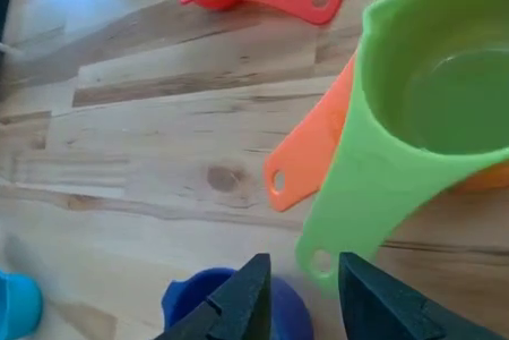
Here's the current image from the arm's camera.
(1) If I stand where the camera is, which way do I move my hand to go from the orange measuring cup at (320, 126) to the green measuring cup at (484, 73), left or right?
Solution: Right.
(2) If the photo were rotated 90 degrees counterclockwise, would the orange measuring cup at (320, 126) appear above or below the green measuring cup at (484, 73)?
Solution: Below.
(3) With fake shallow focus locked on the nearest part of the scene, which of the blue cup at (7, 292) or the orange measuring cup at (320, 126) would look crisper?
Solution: The orange measuring cup.
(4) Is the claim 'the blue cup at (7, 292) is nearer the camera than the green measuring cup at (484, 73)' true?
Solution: No.
